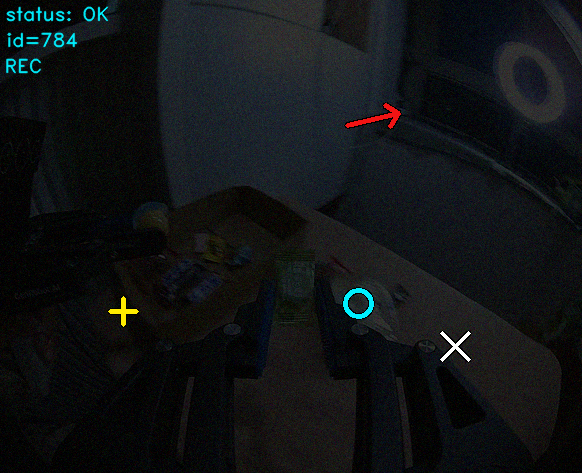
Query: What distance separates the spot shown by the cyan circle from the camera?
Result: 251 mm
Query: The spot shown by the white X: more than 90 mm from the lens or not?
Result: Yes
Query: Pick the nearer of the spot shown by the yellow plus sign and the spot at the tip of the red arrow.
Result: The spot shown by the yellow plus sign
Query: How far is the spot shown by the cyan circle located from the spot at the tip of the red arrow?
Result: 893 mm
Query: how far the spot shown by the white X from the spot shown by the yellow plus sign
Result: 473 mm
